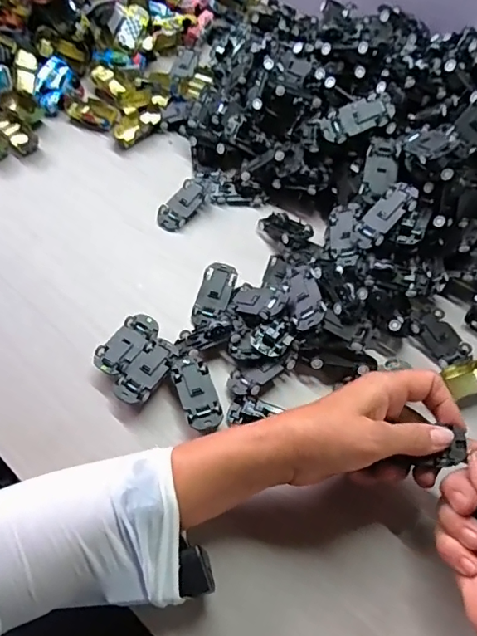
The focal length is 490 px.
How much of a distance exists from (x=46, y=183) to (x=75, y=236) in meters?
0.090

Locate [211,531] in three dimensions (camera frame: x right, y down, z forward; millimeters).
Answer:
(-20, 155, 337)

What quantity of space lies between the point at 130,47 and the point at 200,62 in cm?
8.5

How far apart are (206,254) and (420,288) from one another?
201 mm

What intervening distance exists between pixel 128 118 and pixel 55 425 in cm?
37.3

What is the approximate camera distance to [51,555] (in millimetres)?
276

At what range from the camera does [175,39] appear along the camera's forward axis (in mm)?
669

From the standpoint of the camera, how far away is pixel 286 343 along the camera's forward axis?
1.377 ft

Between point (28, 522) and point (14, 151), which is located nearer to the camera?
point (28, 522)

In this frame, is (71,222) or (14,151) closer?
(71,222)

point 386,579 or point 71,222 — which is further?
point 71,222

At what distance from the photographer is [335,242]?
480mm

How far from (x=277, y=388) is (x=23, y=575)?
239 mm

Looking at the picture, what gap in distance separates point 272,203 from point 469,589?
1.277 feet

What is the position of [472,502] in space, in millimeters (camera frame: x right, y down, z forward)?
(143, 114, 301)

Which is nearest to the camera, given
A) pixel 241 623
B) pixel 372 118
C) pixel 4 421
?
pixel 241 623

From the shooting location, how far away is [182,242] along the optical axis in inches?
20.04

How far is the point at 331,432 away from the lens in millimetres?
304

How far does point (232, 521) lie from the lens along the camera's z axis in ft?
1.122

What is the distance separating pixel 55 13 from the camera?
2.053 ft

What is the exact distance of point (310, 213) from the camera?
539 millimetres

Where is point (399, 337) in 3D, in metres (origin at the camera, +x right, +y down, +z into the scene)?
(0.140, 0.020, 0.449)

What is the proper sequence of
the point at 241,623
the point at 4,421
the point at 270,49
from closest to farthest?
the point at 241,623 → the point at 4,421 → the point at 270,49
